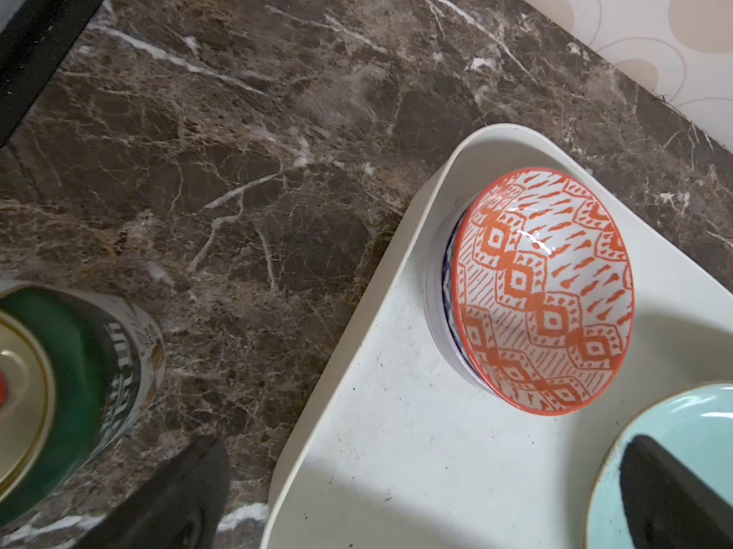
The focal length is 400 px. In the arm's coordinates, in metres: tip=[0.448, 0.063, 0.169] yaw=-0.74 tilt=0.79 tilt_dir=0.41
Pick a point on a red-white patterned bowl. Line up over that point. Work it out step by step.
Red-white patterned bowl: at (542, 289)
Going straight down, the gripper lands at: (327, 394)
Error right in the picture ~ 0.129 m
Error up in the picture ~ 0.053 m
Picture right, in the arm's axes = (cos(yaw), sin(yaw)) = (cos(-0.74), sin(-0.74)) = (0.738, -0.674)
Picture up, in the arm's axes = (-sin(yaw), cos(yaw)) = (0.674, 0.738)
Move = error right * picture right + error up * picture up = 0.129 * (0.738, -0.674) + 0.053 * (0.674, 0.738) = (0.131, -0.048) m
Goal = tip + move = (0.448, 0.063) + (0.131, -0.048) = (0.579, 0.015) m
Distance to move = sqrt(0.131**2 + (-0.048)**2) = 0.140 m
Lined up before moving (within 0.02 m)? 0.140 >= 0.02, so no
